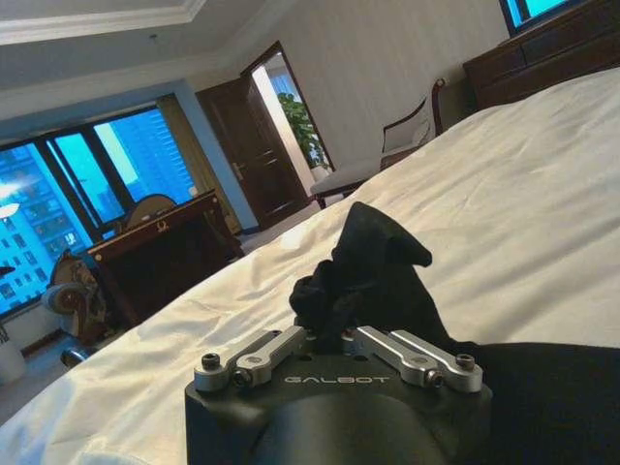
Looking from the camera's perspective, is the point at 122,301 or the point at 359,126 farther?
the point at 359,126

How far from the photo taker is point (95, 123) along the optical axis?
4.80 m

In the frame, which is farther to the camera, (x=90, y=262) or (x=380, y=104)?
(x=380, y=104)

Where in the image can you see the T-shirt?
(373,277)

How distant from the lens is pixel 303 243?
79.6 centimetres

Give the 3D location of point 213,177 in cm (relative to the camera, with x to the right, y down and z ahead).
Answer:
(-129.3, -81.0, 533.7)

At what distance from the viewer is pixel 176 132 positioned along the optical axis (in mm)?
5273

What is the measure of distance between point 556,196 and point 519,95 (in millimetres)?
2704

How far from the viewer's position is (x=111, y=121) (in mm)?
4906

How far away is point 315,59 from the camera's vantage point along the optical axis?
4315mm

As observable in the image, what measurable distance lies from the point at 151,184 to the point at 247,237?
1.50 m

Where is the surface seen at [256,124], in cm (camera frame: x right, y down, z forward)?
(-67.3, -151.2, 517.1)

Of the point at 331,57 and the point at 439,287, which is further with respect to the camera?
the point at 331,57

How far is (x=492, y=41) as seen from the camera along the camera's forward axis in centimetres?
308.3

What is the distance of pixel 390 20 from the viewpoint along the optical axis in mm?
3559

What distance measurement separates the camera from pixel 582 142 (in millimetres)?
617

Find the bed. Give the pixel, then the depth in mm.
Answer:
[505, 194], 551 mm

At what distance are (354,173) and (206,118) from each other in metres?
2.23

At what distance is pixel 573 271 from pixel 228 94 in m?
5.16
